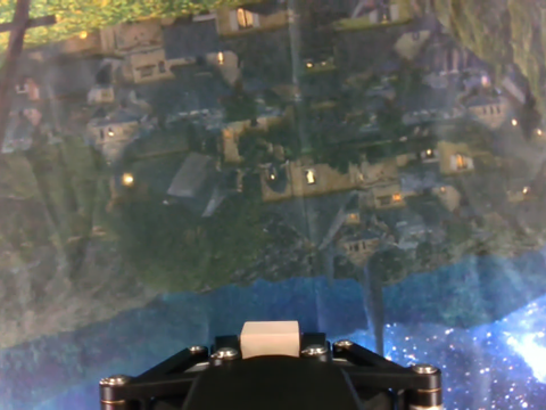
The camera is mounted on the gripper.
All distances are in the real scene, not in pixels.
The spot at (x=523, y=87) lies at a distance from the spot at (x=344, y=275) of about 0.147 meters.
The spot at (x=437, y=275) has a depth from the camera of 0.293 meters.
The spot at (x=248, y=87) is at a depth of 0.300 meters.
Relative to the camera, the spot at (x=125, y=186) sits at a depth of 0.302 meters.
